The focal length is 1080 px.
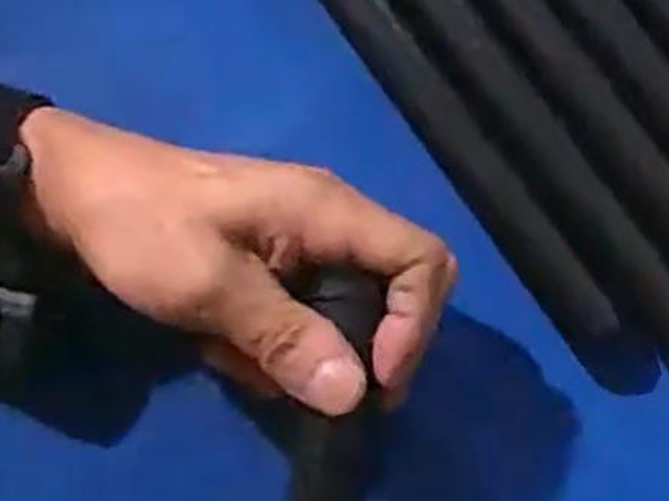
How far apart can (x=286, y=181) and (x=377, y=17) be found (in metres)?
0.116

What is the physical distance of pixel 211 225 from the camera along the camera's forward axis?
1.134 ft

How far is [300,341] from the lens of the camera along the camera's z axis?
34.6 cm

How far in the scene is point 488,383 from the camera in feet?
1.340

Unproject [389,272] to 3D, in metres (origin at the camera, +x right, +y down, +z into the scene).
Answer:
(0.018, 0.007, 0.351)

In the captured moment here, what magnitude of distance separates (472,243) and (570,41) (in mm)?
90

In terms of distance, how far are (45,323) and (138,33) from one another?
0.126 m

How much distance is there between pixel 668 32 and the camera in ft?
1.360

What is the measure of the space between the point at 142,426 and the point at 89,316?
0.046 meters

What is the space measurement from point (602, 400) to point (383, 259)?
11.8 cm

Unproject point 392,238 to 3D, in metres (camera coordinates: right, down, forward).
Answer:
(0.019, -0.004, 0.348)

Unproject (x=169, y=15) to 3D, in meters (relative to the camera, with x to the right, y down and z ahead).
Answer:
(-0.068, -0.098, 0.450)

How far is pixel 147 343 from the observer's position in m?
0.409

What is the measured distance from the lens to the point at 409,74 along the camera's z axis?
0.432 meters

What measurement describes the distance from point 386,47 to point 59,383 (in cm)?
17.9

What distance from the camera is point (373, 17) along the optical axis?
17.03 inches

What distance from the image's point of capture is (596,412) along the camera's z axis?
0.408 metres

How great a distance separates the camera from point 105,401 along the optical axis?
41.3cm
